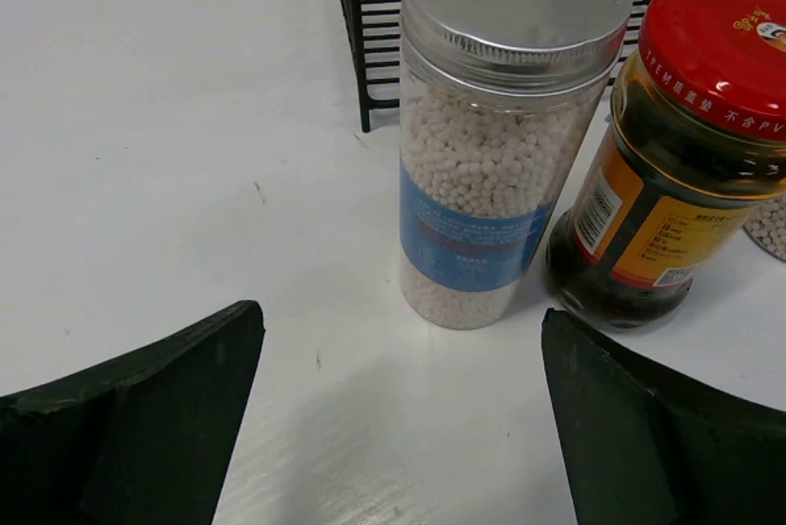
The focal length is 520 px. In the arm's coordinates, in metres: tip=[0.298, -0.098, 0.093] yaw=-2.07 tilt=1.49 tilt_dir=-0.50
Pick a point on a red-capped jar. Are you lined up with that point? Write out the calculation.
Red-capped jar: pixel (695, 151)
Spot straight below the gripper: (401, 411)
Error right in the image ≈ 0.084 m
Error up in the image ≈ 0.039 m
Image right, in the arm's axes = (cos(yaw), sin(yaw)) = (cos(-2.07), sin(-2.07)) = (-0.479, -0.878)
Image up, in the arm's axes = (-sin(yaw), cos(yaw)) = (0.878, -0.479)
Move = error right × image right + error up × image up = 0.084 × (-0.479, -0.878) + 0.039 × (0.878, -0.479) = (-0.006, -0.092) m
New position = tip + move = (0.298, -0.098) + (-0.006, -0.092) = (0.292, -0.190) m
Length of the move = √((-0.006)² + (-0.092)²) = 0.092 m
Lined up (within 0.02 m)? 0.092 ≥ 0.02, so no
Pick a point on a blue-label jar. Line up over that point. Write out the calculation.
Blue-label jar: pixel (500, 140)
Spot straight below the gripper: (401, 411)
Error right in the image ≈ 0.025 m
Error up in the image ≈ 0.033 m
Image right, in the arm's axes = (cos(yaw), sin(yaw)) = (cos(-2.07), sin(-2.07)) = (-0.479, -0.878)
Image up, in the arm's axes = (-sin(yaw), cos(yaw)) = (0.878, -0.479)
Move = error right × image right + error up × image up = 0.025 × (-0.479, -0.878) + 0.033 × (0.878, -0.479) = (0.017, -0.038) m
New position = tip + move = (0.298, -0.098) + (0.017, -0.038) = (0.315, -0.136) m
Length of the move = √(0.017² + (-0.038)²) = 0.042 m
Lined up before the move (within 0.02 m)? 0.042 ≥ 0.02, so no
